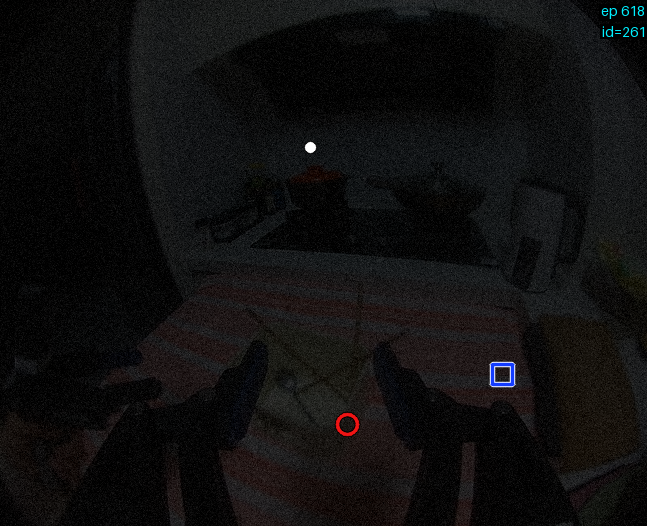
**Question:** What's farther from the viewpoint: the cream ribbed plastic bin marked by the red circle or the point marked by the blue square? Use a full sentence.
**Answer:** Given the cream ribbed plastic bin marked by the red circle and the point marked by the blue square, the farther one from the lens is the point marked by the blue square.

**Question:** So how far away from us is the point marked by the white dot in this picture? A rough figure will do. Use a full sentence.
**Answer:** The point marked by the white dot lies at roughly 102cm from the camera.

